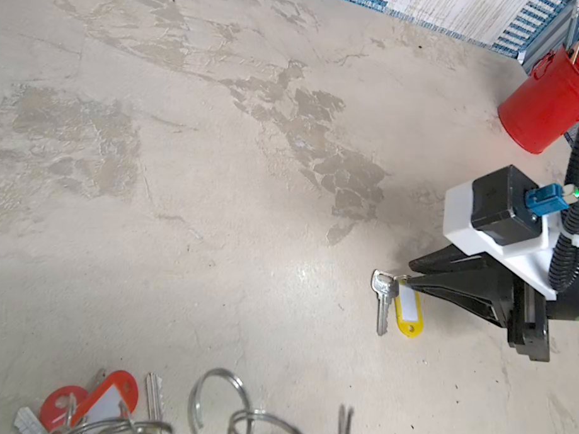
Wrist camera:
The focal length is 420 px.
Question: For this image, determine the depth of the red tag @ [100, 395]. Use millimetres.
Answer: approx. 232 millimetres

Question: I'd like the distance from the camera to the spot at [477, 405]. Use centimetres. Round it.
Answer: approx. 33 centimetres

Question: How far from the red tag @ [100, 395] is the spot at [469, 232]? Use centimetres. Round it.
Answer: approx. 21 centimetres

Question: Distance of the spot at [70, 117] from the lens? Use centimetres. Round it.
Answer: approx. 31 centimetres

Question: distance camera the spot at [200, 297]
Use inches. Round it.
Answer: approx. 11 inches

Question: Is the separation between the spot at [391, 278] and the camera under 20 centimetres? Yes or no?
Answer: no

